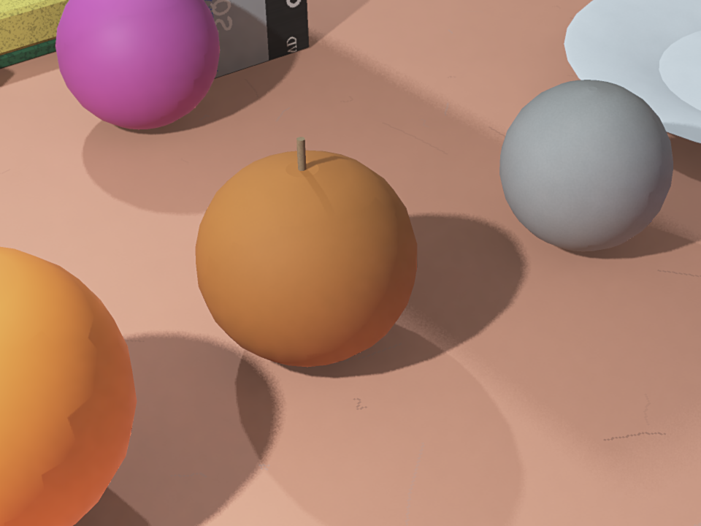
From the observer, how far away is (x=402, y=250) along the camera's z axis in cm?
37.8

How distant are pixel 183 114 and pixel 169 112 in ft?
0.036

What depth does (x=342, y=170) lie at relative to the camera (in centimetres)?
38.0

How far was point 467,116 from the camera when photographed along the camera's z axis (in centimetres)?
53.9

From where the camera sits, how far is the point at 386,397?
1.274ft

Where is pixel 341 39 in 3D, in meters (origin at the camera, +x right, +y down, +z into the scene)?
(-0.004, -0.107, 0.607)

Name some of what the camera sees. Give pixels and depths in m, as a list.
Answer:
- ball (586, 165): 0.414 m

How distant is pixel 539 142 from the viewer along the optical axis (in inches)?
16.57

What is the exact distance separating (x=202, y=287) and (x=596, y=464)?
12.8 cm

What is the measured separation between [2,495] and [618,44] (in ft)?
1.219

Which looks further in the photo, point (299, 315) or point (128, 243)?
point (128, 243)

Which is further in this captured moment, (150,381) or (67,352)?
(150,381)

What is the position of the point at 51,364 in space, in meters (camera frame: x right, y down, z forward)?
(-0.071, 0.024, 0.303)

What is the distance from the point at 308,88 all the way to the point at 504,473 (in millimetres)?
255

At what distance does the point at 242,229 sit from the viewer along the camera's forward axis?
0.368 m

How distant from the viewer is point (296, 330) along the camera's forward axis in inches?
14.53

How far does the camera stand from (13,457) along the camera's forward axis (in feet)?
0.973

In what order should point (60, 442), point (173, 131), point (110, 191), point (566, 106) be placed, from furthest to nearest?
point (173, 131) > point (110, 191) > point (566, 106) > point (60, 442)
